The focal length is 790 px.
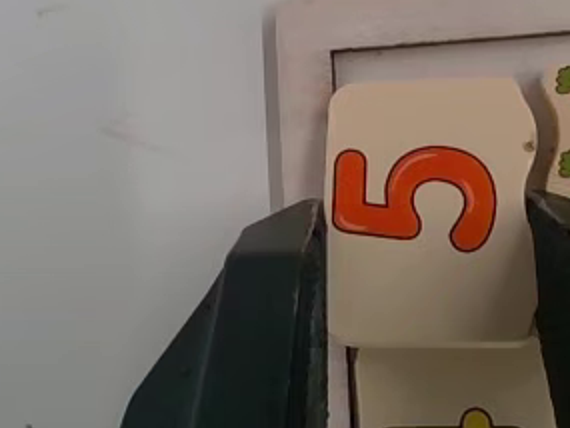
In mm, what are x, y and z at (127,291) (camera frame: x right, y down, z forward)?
(-24, 11, 123)

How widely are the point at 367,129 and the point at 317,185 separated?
12 millimetres

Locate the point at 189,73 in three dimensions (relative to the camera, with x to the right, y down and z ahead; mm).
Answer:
(-15, -21, 119)

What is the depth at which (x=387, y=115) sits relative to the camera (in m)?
0.106

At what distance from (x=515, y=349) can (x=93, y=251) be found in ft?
0.212

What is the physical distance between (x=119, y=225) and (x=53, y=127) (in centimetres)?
1.9

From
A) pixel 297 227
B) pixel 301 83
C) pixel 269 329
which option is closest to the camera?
pixel 269 329

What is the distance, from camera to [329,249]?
10.6 cm

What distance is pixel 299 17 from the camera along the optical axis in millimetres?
114

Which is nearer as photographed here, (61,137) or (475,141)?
(475,141)

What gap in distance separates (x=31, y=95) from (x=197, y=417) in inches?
3.07

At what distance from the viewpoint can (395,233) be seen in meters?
0.103

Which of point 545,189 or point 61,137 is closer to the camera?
point 545,189

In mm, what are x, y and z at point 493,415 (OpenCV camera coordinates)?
(28, 27, 107)

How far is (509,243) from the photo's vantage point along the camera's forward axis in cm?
10.0

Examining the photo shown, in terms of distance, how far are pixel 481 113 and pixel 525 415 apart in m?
0.041

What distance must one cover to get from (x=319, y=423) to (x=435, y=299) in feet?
0.099

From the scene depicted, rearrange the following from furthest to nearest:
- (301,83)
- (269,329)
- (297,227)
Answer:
(301,83), (297,227), (269,329)

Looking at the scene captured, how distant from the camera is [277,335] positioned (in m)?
0.071

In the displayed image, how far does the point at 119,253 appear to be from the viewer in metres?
0.123

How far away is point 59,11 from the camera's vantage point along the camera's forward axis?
125 mm

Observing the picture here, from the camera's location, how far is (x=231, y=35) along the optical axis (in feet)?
0.385

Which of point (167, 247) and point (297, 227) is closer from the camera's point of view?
point (297, 227)
